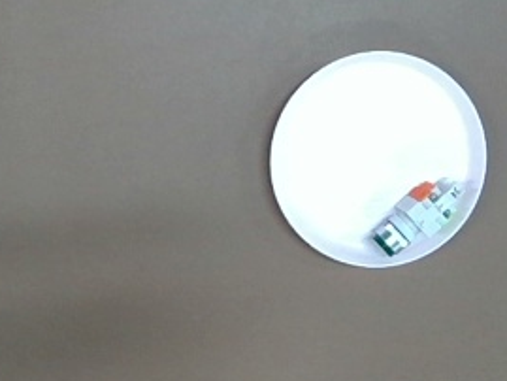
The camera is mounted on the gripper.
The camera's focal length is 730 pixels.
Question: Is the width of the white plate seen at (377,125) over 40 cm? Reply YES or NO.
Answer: NO

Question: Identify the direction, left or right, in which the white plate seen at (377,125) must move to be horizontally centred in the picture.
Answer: left

